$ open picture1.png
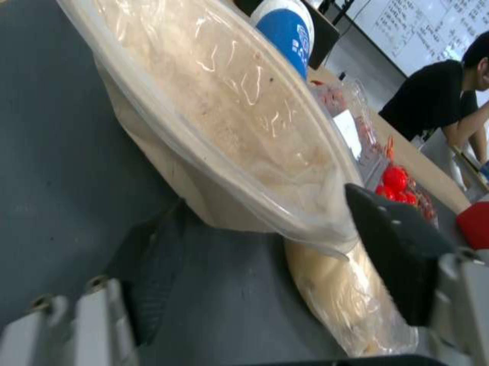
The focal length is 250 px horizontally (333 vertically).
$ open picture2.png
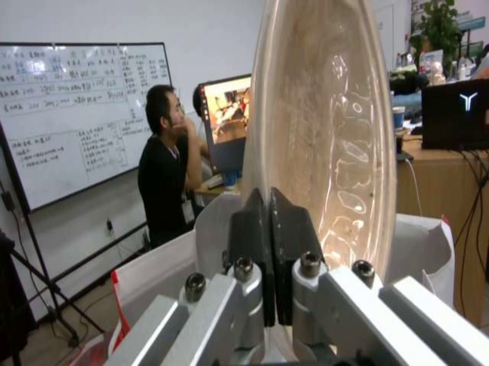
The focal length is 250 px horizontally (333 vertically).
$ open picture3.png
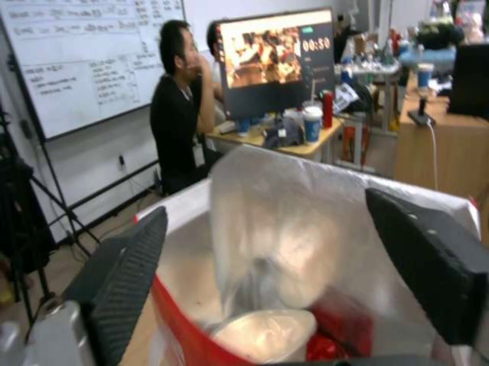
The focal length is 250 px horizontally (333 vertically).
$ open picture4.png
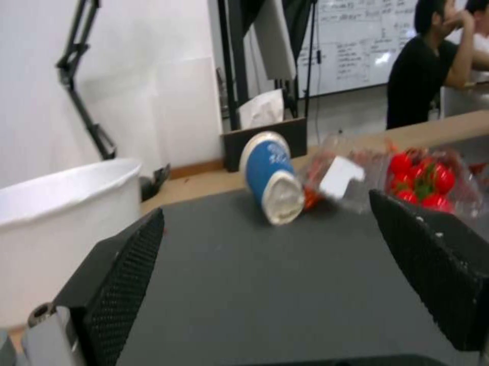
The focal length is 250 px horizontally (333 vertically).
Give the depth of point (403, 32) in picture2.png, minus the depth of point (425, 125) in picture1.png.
2.922 metres

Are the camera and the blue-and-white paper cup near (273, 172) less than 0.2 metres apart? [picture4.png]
No

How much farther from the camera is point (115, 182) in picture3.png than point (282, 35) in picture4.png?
1.218 metres

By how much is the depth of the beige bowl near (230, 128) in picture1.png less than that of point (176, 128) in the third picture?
1.386 metres

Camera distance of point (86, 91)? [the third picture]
2.006 metres

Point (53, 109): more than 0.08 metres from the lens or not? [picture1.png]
Yes

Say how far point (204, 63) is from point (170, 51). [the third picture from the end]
0.503 metres

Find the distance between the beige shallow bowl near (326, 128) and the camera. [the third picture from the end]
0.198 metres

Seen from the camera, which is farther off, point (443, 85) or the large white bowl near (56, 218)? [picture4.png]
Point (443, 85)

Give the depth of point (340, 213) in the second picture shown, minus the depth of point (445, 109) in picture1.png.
-1.350 metres

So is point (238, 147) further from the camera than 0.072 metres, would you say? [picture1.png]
Yes

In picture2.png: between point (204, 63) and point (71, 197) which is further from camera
Point (204, 63)

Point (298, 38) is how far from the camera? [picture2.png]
0.179 metres

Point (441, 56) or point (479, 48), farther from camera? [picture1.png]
Point (441, 56)

